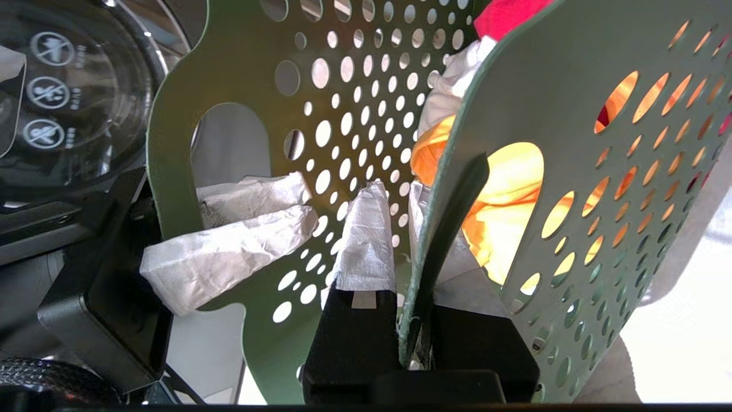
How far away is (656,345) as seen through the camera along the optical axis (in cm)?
54.0

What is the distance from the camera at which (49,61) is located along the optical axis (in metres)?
0.681

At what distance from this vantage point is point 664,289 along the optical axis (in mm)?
531

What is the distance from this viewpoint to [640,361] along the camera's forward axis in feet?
1.800

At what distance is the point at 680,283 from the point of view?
52.4 centimetres

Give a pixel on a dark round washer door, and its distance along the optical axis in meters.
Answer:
(56,86), 0.689 meters

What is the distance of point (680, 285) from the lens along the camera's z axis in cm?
52.5

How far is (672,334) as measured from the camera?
21.01 inches

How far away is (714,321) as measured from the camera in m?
0.511
